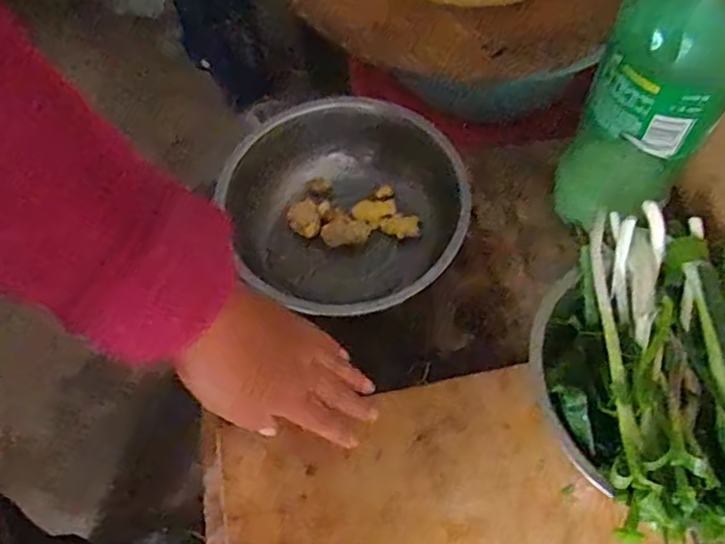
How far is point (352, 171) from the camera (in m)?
0.593
